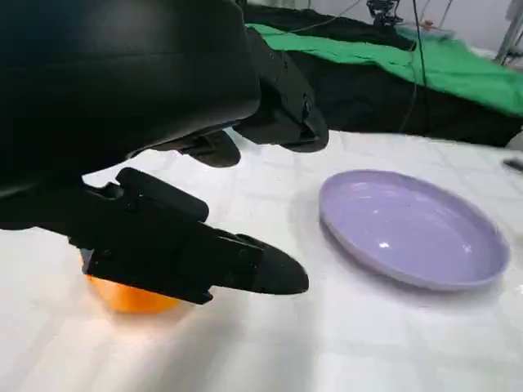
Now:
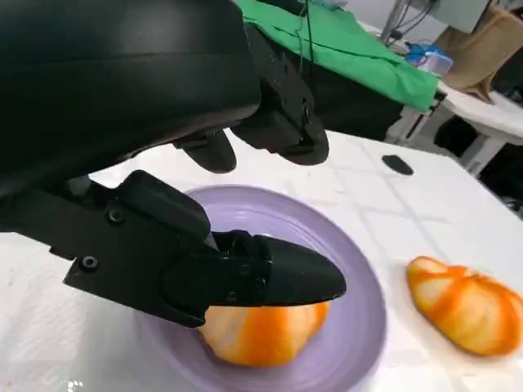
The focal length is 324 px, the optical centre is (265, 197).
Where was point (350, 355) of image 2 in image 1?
[477, 275]
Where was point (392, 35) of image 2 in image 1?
[510, 54]
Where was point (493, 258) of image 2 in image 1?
out of view
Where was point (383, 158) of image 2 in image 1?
[503, 160]
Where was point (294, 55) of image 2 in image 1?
[408, 83]
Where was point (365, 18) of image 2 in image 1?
[477, 43]
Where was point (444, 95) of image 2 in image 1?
out of view
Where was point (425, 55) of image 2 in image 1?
out of view
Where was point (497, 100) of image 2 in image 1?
out of view
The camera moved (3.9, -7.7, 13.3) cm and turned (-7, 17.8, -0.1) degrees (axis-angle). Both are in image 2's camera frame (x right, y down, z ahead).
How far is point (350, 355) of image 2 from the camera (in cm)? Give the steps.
Same point in image 1: (477, 275)
Lens distortion: small
Without the rotation = (477, 275) rotated by (7, -17.8, 0.1) degrees = (352, 227)
Disparity in y = 227 - 355 = -128 px
Pixels from centre = 227 - 197 = 30 px
Depth = (focal length * move down - pixels from centre * move ahead) / disparity = (324 * (-7.7) - 30 * 13.3) / (-128) = (-2494.8 - 399) / (-128) = -2893.8 / (-128) = 22.6 cm
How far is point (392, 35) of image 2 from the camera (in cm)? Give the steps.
Same point in image 1: (510, 54)
Lens distortion: small
Without the rotation = (510, 54) rotated by (7, -17.8, 0.1) degrees = (387, 32)
Disparity in x = 387 - 392 = -5 px, too small to triangulate
Depth: about 123.2 cm
